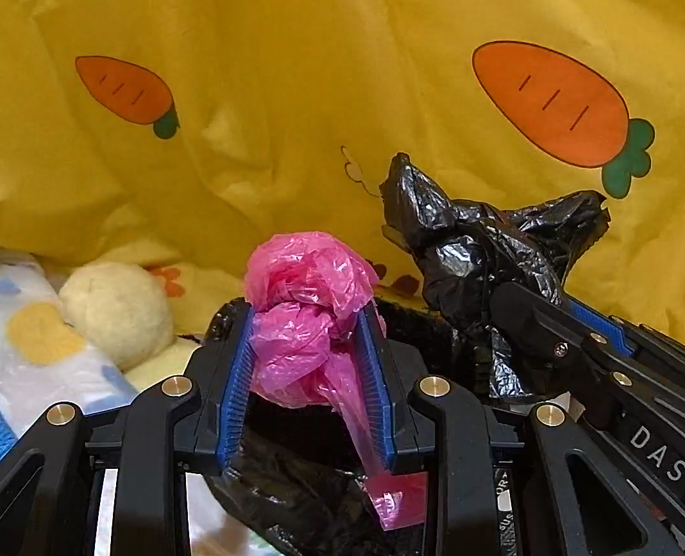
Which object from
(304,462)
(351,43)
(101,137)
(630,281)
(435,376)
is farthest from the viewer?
(101,137)

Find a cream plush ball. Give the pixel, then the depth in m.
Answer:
(118,312), 0.347 m

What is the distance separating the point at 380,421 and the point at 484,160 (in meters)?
0.29

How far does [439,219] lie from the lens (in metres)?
0.16

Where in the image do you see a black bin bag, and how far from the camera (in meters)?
[312, 509], 0.187 meters

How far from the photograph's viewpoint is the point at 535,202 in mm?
299

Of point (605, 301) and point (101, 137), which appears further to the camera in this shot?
point (101, 137)

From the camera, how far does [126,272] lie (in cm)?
38.3

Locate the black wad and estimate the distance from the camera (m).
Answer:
(477,233), 0.154 m

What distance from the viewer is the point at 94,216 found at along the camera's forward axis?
0.44 m

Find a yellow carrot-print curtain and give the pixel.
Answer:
[312, 34]

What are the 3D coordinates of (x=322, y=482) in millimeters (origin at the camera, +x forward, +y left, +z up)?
(185, 8, -108)

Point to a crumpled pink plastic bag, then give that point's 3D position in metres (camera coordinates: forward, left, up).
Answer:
(304, 284), at (0.115, 0.011, -0.002)

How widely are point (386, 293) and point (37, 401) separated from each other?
0.40 metres

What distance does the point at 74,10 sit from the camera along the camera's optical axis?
267mm

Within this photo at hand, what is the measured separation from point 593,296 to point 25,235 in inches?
23.81

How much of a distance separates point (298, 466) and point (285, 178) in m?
0.35

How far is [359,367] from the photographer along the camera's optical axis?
10.9cm

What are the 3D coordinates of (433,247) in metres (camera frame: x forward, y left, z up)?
(0.160, -0.038, 0.012)

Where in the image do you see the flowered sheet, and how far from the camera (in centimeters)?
(55, 367), 26.3 centimeters

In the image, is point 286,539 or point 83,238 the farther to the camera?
point 83,238

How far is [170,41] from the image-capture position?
0.996 ft

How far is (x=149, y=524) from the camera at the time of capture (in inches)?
1.92
